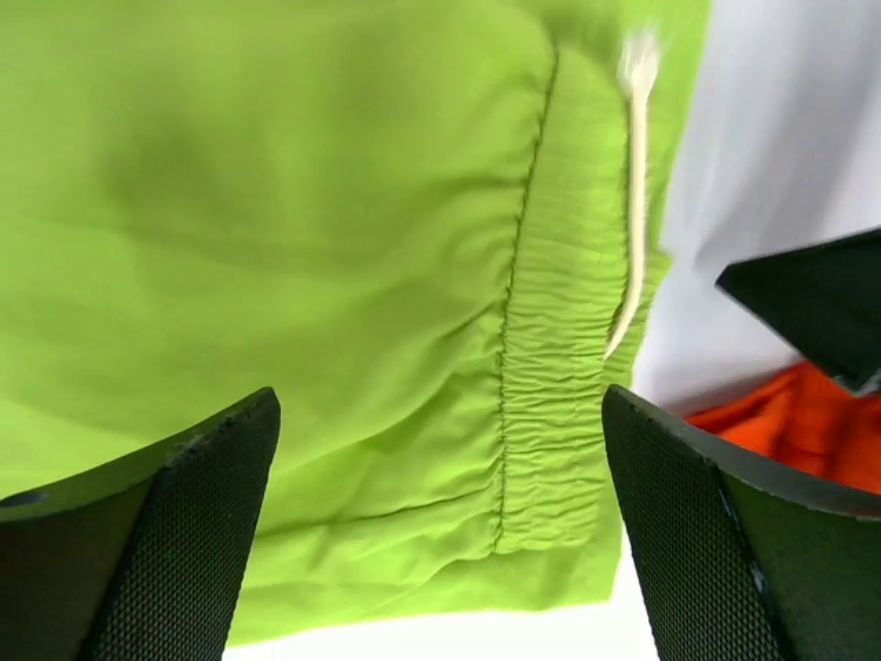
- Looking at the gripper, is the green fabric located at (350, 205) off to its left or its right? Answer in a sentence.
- The green fabric located at (350, 205) is positioned to the gripper's left.
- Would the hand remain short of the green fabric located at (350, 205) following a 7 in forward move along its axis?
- No
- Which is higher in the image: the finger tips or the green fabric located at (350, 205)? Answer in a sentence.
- In the image, the green fabric located at (350, 205) appears higher than the finger tips.
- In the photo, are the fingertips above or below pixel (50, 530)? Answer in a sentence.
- The fingertips appear above pixel (50, 530) in the photo.
